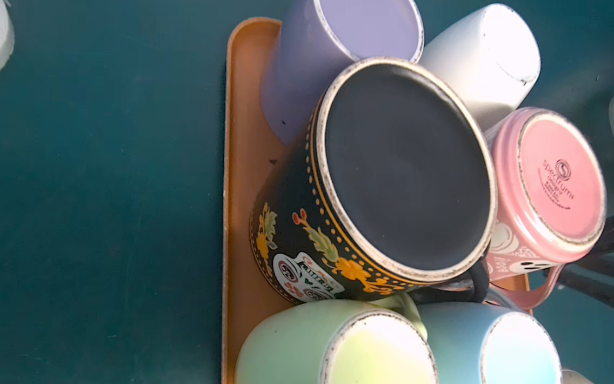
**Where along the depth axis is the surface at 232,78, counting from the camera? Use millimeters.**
283 millimeters

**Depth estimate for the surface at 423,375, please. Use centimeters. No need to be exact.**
15 centimeters

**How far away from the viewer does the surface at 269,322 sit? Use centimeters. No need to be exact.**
20 centimeters

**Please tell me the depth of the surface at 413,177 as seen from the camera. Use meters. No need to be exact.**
0.17 meters

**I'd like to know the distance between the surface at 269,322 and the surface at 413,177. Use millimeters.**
109 millimeters

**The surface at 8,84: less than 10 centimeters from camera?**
No

